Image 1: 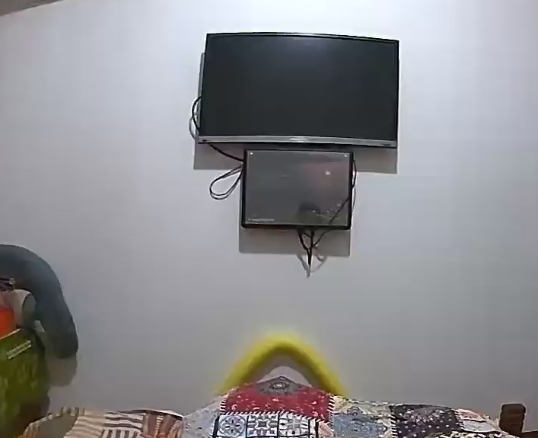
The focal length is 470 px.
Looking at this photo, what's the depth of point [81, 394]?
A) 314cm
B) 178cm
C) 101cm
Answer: B
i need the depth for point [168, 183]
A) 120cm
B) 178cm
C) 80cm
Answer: B
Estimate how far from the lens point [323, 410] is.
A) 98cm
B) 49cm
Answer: A
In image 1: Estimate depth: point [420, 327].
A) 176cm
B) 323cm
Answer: A
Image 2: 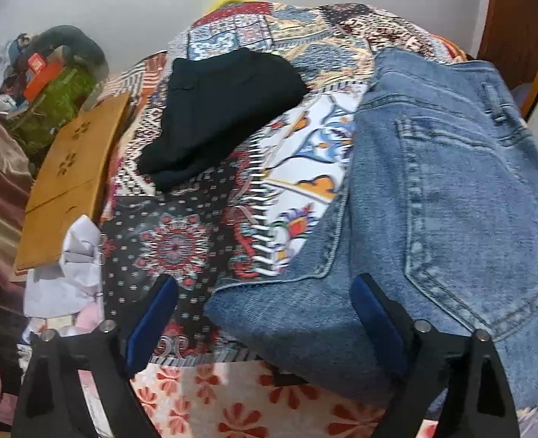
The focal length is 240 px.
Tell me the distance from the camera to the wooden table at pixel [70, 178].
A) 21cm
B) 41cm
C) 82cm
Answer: B
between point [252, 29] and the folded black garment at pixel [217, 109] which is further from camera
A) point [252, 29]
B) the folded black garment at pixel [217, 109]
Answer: A
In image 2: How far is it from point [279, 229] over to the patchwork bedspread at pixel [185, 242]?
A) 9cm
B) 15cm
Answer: B
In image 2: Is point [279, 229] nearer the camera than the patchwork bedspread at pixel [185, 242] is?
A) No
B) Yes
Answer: B
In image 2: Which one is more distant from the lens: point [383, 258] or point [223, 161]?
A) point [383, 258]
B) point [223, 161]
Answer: B
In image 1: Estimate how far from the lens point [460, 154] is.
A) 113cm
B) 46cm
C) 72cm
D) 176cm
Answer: D
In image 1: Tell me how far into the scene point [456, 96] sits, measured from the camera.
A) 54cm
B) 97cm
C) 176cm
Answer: C
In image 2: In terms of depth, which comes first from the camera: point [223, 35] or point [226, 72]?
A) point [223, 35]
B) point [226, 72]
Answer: B
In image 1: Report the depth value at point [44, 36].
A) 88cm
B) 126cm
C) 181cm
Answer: C
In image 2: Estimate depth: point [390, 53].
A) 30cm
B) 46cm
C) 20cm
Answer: C
